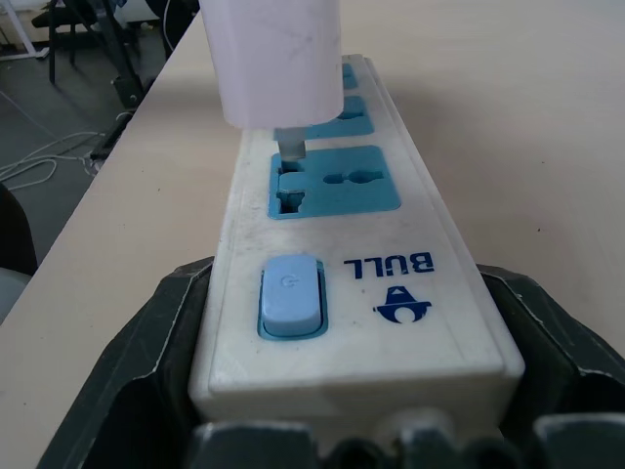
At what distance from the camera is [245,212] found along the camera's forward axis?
0.307ft

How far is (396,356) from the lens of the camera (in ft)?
0.204

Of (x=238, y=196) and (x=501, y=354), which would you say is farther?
(x=238, y=196)

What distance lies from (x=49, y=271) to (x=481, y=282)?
153mm

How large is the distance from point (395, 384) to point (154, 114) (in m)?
0.239

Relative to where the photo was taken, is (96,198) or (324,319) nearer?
(324,319)

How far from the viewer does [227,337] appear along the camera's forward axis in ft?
0.218

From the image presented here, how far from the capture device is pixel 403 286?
0.071m

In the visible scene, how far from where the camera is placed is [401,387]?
6.1cm

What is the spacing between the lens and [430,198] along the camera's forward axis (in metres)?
0.092

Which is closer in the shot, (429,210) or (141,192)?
(429,210)

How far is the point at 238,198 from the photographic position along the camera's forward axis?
0.098 meters

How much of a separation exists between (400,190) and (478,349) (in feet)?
0.147

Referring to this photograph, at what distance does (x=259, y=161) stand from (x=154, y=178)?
10.1cm

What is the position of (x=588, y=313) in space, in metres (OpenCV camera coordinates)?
(0.085, 0.024, 0.115)

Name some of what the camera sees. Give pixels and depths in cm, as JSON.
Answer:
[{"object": "smooth white power strip", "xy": [342, 244], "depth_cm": 8.1}]

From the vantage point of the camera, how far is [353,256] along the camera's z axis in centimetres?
7.8

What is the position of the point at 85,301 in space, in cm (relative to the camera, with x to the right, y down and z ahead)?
(-7.8, 2.4, 13.5)
